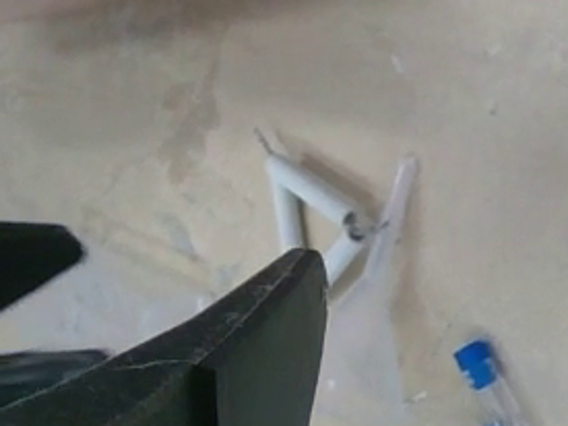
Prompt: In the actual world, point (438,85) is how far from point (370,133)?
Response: 43 millimeters

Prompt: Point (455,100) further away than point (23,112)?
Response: no

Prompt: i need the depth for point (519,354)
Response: 341 millimeters

